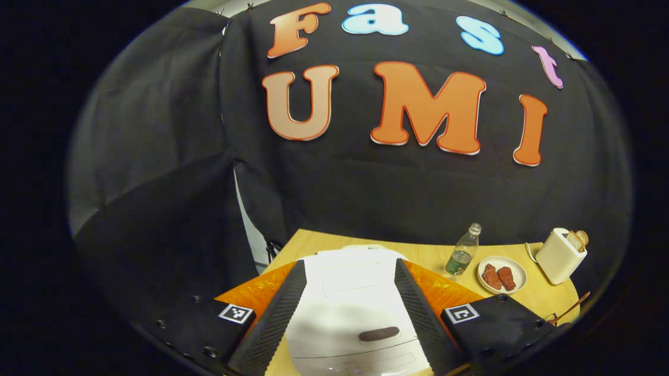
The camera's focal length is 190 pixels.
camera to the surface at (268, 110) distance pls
approximately 646 millimetres
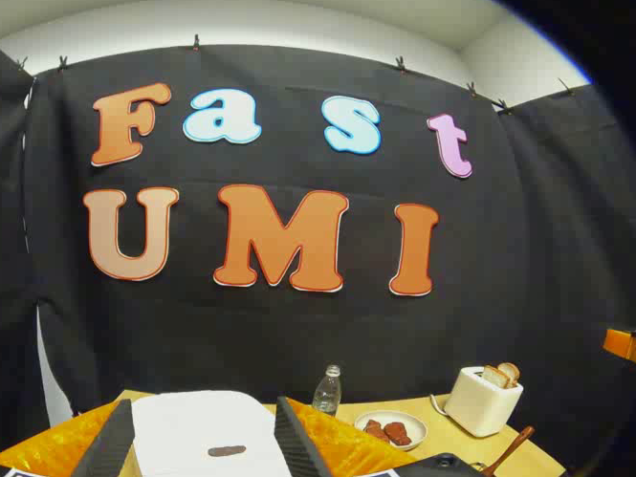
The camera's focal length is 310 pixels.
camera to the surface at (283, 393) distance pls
approximately 814 millimetres
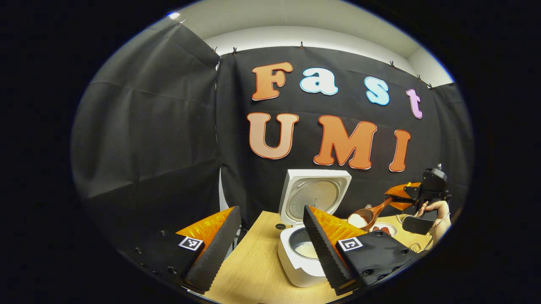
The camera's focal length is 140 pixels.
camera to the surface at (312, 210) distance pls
approximately 131 millimetres
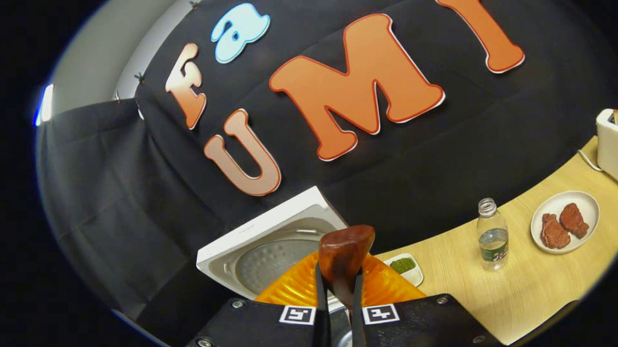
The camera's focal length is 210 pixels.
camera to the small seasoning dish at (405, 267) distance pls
approximately 458 millimetres
